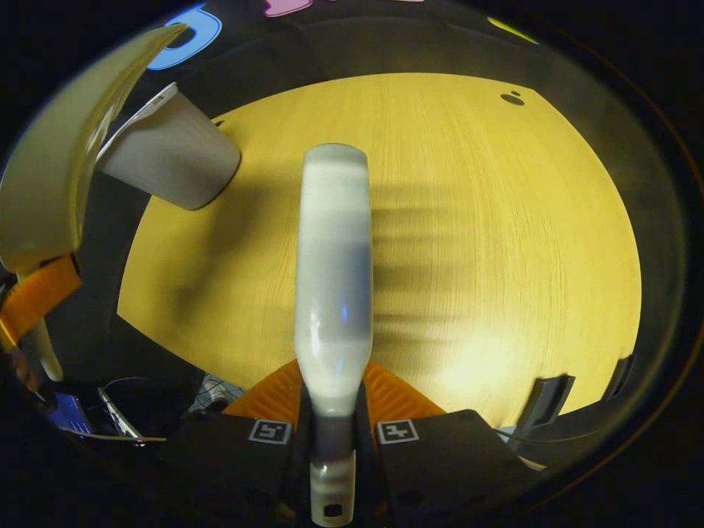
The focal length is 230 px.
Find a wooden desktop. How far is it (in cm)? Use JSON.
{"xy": [478, 220], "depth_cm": 20.7}
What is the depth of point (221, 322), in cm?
29.9
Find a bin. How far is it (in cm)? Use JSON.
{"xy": [174, 158], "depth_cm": 25.9}
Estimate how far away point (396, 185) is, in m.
0.25
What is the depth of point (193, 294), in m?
0.33
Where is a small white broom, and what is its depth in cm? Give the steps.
Pixel: (333, 264)
Edge pixels: (293, 335), (372, 335)
Apparent size = 372 - 293 = 79 px
Actual size ≈ 3.4 cm
Distance from the camera = focal length * actual size / apparent size = 230 * 3.4 / 79 = 9.9 cm
